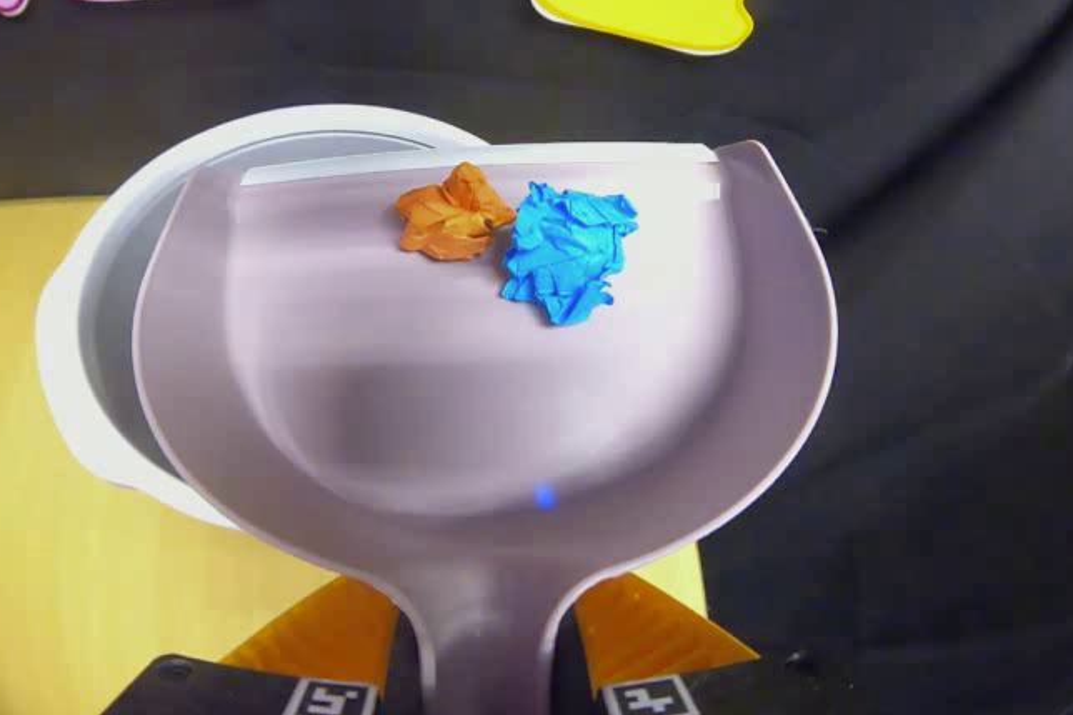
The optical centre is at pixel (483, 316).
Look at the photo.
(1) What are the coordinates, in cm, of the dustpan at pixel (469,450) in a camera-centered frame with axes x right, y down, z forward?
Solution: -0.4, 4.3, 14.8
